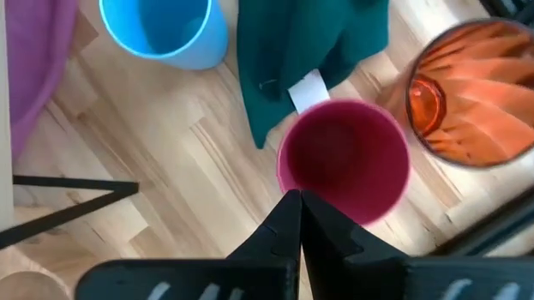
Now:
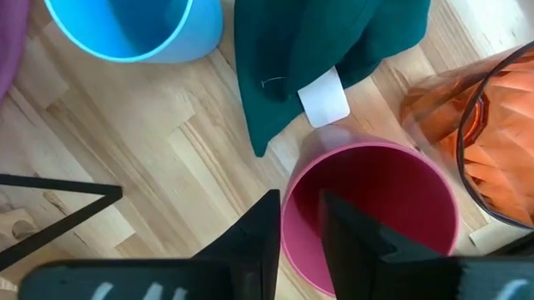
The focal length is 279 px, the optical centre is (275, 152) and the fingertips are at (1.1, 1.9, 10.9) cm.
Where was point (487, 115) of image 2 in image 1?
[446, 106]
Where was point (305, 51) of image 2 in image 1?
[293, 55]
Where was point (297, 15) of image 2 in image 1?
[286, 28]
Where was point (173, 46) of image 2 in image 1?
[189, 52]
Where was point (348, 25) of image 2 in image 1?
[326, 33]
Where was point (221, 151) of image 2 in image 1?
[227, 147]
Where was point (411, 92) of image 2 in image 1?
[382, 90]
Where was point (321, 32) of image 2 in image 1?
[305, 39]
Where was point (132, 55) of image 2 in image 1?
[155, 53]
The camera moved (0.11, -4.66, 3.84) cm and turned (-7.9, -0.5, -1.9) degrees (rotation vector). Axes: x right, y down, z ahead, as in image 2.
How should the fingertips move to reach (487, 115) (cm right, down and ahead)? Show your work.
In image 1: (446, 106)
Lens distortion: small
Without the rotation = (446, 106) rotated by (7.9, 0.5, 1.9) degrees = (457, 71)
Parallax in y = 71 - 115 = -44 px
Pixels from centre = 71 - 152 = -81 px
Depth = (focal length × move down - pixels from centre × move ahead) / parallax = (279 × (-4.66) - (-81) × 3.84) / (-44) = (-1300.14 - (-311.04)) / (-44) = -989.1 / (-44) = 22.5 cm
Right of the camera ≈ 17.3 cm
Down from the camera ≈ -3.1 cm
Offset = (right, down, depth) - fingertips = (17.3, -3.1, 22.5) - (1.1, 1.9, 10.9) = (16.2, -5.0, 11.6) cm
Would the fingertips close on that exact spot? no
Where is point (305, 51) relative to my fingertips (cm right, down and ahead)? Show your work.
In image 1: (293, 55)
Lens distortion: small
Without the rotation = (293, 55) rotated by (7.9, 0.5, 1.9) degrees = (301, 10)
Parallax in y = 10 - 51 = -41 px
Pixels from centre = 10 - 152 = -142 px
Depth = (focal length × move down - pixels from centre × move ahead) / parallax = (279 × (-4.66) - (-142) × 3.84) / (-41) = (-1300.14 - (-545.28)) / (-41) = -754.86 / (-41) = 18.4 cm
Right of the camera = (x - centre x) × depth / focal length = (305 - 275) × 18.4 / 279 = 2.0 cm
Down from the camera = (y - centre y) × depth / focal length = (51 - 152) × 18.4 / 279 = -6.7 cm
Offset = (right, down, depth) - fingertips = (2.0, -6.7, 18.4) - (1.1, 1.9, 10.9) = (0.9, -8.6, 7.5) cm
Would the fingertips close on that exact spot? no
